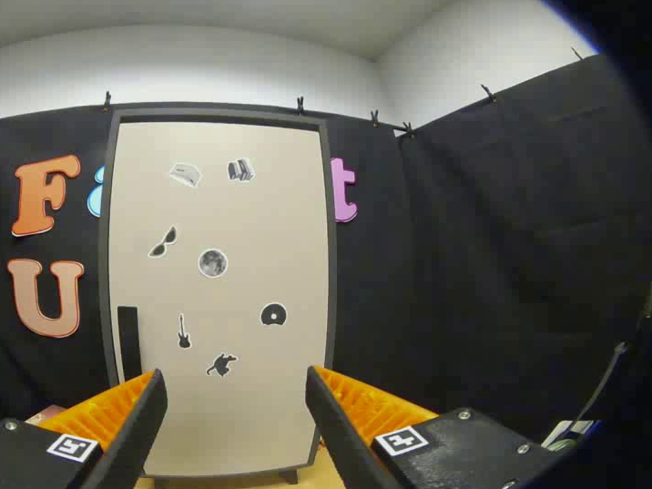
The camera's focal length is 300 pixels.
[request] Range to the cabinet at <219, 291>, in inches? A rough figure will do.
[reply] It's 16 inches away.
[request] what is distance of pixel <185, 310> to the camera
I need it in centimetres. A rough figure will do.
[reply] It's 38 centimetres away.
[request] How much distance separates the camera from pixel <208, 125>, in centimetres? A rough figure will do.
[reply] 42 centimetres, roughly.
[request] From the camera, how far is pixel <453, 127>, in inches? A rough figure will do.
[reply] That's 40 inches.
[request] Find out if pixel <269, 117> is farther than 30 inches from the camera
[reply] no
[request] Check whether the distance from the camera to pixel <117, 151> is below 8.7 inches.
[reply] no
